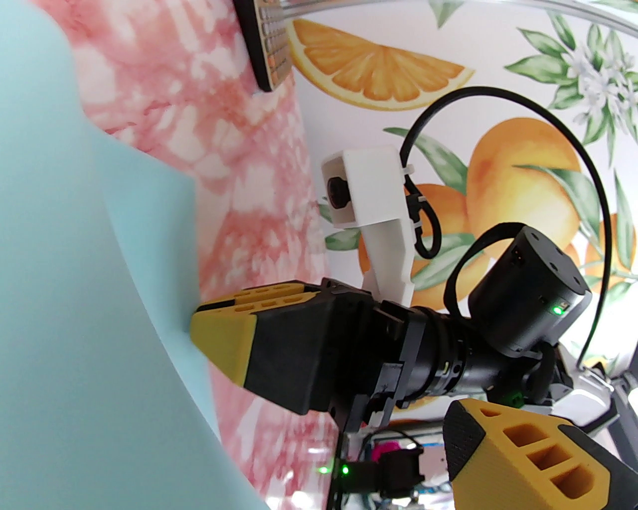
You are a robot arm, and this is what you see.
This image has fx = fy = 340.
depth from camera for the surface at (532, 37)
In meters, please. 0.423
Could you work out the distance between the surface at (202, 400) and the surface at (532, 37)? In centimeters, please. 75.9
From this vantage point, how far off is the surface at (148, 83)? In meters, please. 0.143
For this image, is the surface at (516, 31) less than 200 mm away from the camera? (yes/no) No.
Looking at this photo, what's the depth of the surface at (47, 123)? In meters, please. 0.083
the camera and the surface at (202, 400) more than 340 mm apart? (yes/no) No.
